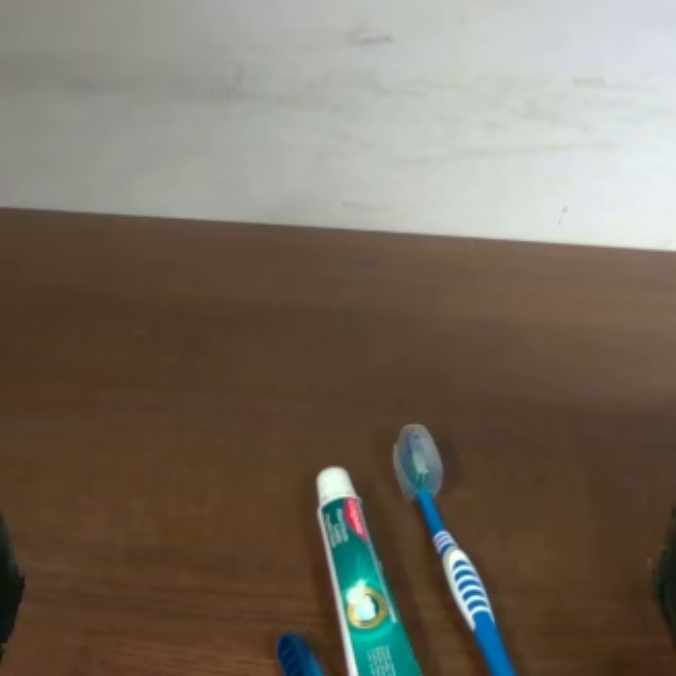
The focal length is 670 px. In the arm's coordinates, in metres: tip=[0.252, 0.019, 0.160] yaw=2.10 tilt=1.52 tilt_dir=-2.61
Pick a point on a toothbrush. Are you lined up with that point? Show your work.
Toothbrush: at (417, 462)
Going straight down, the gripper lands: below the image
Offset right in the image ≈ 0.043 m
Offset up in the image ≈ 0.184 m
Image right, in the arm's axes = (cos(yaw), sin(yaw)) = (cos(2.10), sin(2.10)) = (-0.505, 0.863)
Image up, in the arm's axes = (-sin(yaw), cos(yaw)) = (-0.863, -0.505)
Move = offset right × image right + offset up × image up = 0.043 × (-0.505, 0.863) + 0.184 × (-0.863, -0.505) = (-0.181, -0.056) m
Target = tip + move = (0.252, 0.019) + (-0.181, -0.056) = (0.071, -0.037) m
Length of the move = √((-0.181)² + (-0.056)²) = 0.189 m
Lined up (within 0.02 m)? 0.189 ≥ 0.02, so no
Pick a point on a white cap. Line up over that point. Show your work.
White cap: at (334, 487)
Going straight down, the gripper lands: below the image
Offset right in the image ≈ 0.003 m
Offset up in the image ≈ 0.163 m
Image right, in the arm's axes = (cos(yaw), sin(yaw)) = (cos(2.10), sin(2.10)) = (-0.505, 0.863)
Image up, in the arm's axes = (-sin(yaw), cos(yaw)) = (-0.863, -0.505)
Move = offset right × image right + offset up × image up = 0.003 × (-0.505, 0.863) + 0.163 × (-0.863, -0.505) = (-0.142, -0.080) m
Target = tip + move = (0.252, 0.019) + (-0.142, -0.080) = (0.110, -0.061) m
Length of the move = √((-0.142)² + (-0.080)²) = 0.163 m
Lined up before moving (within 0.02 m)? 0.163 ≥ 0.02, so no
